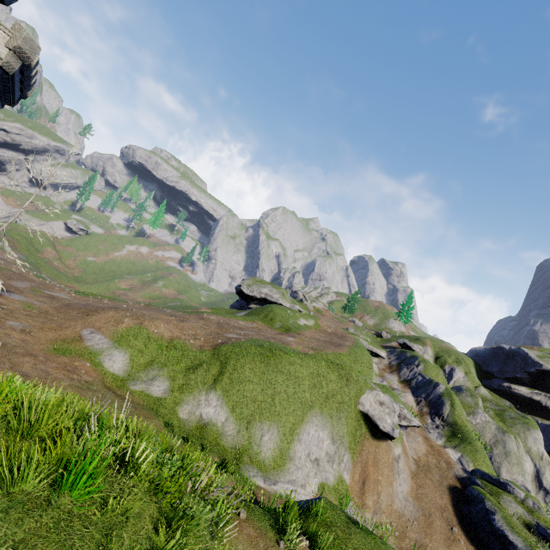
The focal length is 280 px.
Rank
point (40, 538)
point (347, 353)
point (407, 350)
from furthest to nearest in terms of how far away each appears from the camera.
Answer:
point (407, 350)
point (347, 353)
point (40, 538)

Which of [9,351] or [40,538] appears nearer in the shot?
[40,538]

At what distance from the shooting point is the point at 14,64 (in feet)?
67.5

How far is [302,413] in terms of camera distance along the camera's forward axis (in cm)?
1848

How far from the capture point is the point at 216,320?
28062 mm

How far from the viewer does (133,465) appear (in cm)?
579

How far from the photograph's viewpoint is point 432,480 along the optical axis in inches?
811

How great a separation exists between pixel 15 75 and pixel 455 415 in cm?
5011

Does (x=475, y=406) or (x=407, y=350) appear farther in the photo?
(x=407, y=350)

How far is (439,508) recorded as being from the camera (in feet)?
61.1

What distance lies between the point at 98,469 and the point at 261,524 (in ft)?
16.0

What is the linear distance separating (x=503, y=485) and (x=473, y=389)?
2852cm

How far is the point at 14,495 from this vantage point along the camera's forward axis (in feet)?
14.6

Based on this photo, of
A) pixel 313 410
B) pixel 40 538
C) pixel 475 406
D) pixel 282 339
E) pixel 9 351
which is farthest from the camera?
pixel 475 406

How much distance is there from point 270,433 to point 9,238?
239ft

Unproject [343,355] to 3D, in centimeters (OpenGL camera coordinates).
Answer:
(728, -856, -2930)

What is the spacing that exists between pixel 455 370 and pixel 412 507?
35591 millimetres

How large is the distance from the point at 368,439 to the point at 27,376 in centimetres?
2019

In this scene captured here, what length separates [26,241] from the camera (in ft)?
211

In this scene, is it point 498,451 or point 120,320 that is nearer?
point 120,320

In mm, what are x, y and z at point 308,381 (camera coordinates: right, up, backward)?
(2389, -7727, -19859)

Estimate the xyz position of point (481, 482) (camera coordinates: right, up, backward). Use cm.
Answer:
(1516, -1522, -2017)

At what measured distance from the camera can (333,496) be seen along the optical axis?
1644cm
